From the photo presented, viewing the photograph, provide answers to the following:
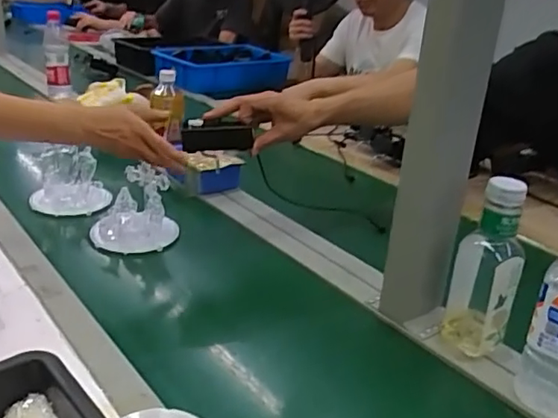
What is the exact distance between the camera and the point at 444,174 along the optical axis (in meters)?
0.68

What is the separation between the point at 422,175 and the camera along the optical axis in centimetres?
68.2

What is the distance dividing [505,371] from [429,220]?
0.19 m

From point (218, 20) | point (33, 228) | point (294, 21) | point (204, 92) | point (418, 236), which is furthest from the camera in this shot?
point (218, 20)

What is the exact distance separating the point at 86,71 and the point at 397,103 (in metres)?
1.49

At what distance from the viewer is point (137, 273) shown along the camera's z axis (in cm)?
84.2

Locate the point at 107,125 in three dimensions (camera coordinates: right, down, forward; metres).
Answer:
(-0.236, -0.114, 0.793)

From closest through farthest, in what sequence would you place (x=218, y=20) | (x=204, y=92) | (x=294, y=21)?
1. (x=294, y=21)
2. (x=204, y=92)
3. (x=218, y=20)

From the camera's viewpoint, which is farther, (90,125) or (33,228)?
(33,228)

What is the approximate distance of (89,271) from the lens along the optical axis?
2.819ft

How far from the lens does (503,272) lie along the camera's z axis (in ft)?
2.06

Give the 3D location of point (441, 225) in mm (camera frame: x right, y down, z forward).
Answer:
(201, 21, 714)

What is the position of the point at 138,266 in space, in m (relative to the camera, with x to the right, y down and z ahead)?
(-0.206, 0.084, 0.847)

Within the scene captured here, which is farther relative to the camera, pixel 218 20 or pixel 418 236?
pixel 218 20

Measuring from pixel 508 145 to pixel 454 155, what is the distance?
0.61 meters

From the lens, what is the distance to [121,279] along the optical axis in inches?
33.19

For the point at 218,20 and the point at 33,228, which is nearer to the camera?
the point at 33,228

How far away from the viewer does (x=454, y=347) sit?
26.84 inches

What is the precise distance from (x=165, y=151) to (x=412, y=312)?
1.273 ft

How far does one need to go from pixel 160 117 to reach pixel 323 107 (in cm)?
23.7

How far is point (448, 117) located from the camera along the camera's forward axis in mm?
641

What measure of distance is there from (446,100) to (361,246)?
1.401 ft

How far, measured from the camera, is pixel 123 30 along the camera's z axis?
7.819 feet
